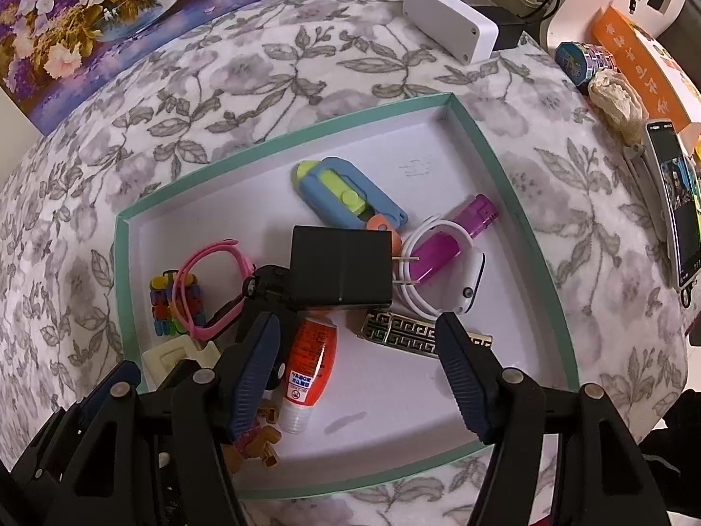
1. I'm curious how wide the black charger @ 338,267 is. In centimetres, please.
4.9 cm.
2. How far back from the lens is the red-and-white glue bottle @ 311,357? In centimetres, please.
15.9 cm.
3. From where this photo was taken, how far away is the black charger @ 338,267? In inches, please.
5.6 in.
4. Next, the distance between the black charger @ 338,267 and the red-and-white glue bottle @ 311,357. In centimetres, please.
5.8 cm.
